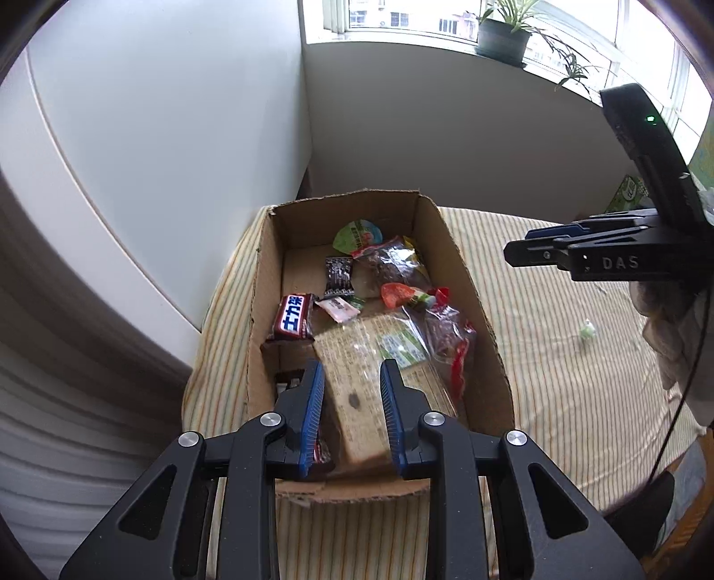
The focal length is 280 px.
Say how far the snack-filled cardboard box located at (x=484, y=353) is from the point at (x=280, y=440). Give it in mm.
160mm.
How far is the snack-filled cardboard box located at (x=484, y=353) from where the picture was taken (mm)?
179mm.
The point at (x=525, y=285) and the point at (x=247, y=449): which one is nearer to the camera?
The point at (x=247, y=449).
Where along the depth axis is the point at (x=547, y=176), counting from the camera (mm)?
636mm.
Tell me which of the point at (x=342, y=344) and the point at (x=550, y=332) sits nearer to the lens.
The point at (x=342, y=344).
